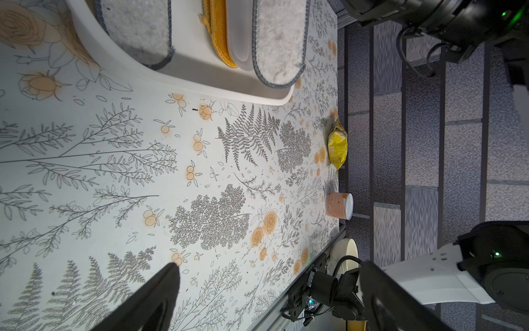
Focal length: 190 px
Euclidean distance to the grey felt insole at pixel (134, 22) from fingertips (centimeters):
21.0
